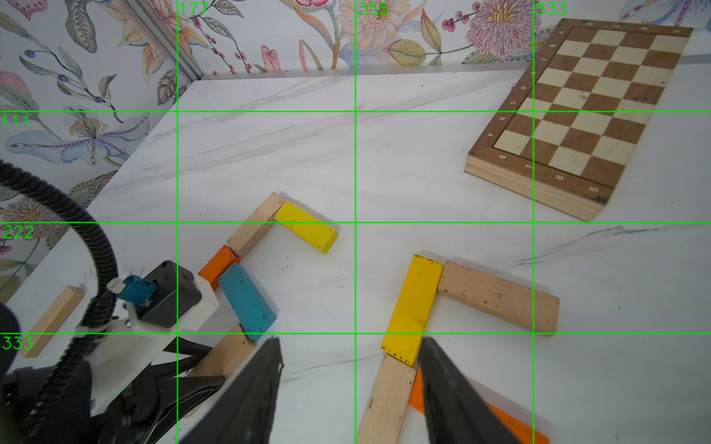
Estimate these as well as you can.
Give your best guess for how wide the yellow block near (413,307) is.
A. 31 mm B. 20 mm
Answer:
A. 31 mm
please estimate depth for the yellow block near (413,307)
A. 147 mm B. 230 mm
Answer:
B. 230 mm
